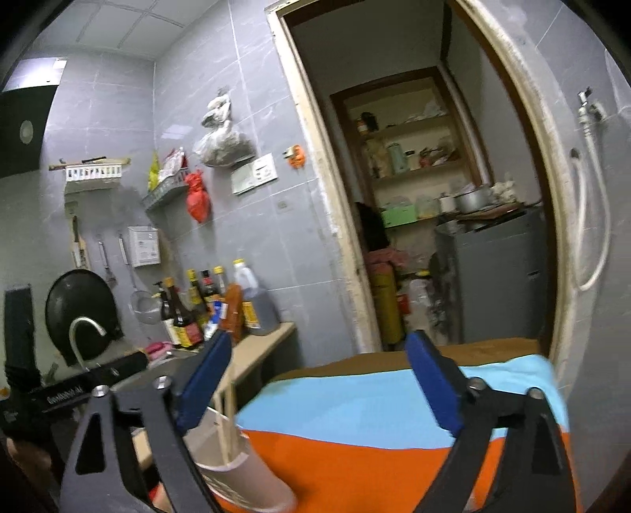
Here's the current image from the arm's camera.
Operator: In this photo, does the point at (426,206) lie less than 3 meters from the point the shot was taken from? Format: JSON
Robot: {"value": true}
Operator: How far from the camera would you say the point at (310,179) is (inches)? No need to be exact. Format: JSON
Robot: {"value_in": 26}
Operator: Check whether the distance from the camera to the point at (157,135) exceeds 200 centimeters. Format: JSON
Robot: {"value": false}
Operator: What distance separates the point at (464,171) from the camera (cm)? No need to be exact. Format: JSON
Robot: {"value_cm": 157}
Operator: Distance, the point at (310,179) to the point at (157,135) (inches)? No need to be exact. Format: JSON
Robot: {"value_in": 35}
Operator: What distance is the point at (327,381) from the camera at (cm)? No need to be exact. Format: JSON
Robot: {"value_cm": 41}
